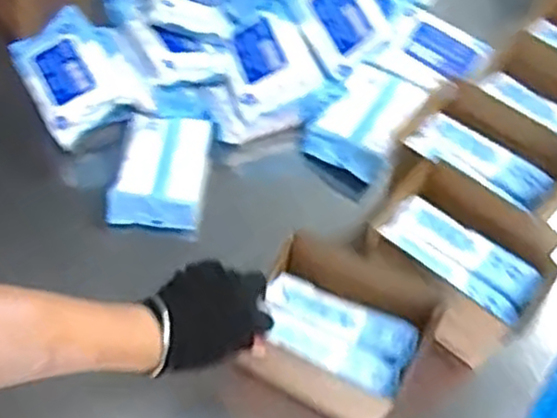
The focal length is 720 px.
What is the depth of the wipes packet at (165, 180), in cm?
89.6
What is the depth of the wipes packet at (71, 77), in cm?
93.5
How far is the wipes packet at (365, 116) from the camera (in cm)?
93.8
